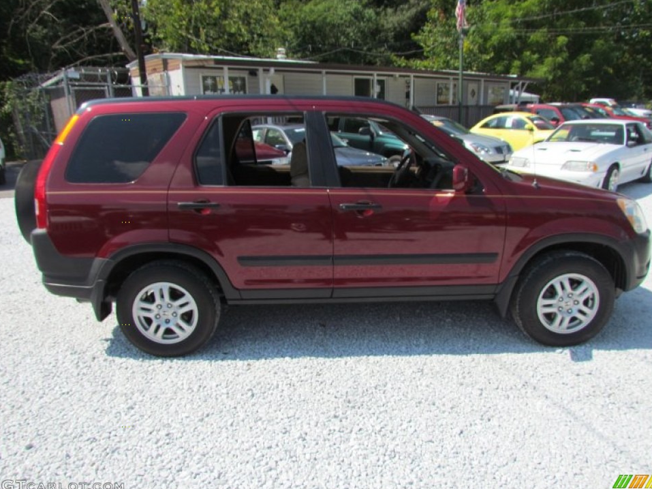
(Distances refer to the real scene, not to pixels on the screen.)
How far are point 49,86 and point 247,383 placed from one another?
1508cm

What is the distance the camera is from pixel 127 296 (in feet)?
11.3

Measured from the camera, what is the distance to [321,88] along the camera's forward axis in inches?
817

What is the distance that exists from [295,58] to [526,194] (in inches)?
979

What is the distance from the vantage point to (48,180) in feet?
10.8

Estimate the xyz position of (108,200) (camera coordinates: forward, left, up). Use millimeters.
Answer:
(3278, 1439, 293)

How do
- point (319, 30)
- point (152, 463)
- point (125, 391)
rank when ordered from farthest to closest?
point (319, 30), point (125, 391), point (152, 463)

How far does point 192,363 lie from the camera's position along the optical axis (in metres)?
3.51

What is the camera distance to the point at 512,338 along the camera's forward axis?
3801 mm

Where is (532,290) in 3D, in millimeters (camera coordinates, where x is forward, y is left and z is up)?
(3546, -1503, -337)

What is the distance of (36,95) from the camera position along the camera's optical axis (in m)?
15.4

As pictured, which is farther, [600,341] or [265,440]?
[600,341]

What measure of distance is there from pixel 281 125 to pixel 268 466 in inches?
368

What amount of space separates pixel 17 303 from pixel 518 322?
446cm

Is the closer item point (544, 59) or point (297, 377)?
point (297, 377)

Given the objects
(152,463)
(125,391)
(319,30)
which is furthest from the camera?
(319,30)

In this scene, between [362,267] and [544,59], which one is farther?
[544,59]

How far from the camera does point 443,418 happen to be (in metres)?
2.86

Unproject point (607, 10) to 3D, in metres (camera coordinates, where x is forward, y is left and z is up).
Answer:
(32.72, -18.94, 15.73)

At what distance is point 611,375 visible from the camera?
3252 millimetres

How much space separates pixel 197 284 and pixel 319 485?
5.41 feet

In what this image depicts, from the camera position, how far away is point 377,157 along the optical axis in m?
9.15

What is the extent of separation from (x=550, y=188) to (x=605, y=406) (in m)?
1.54
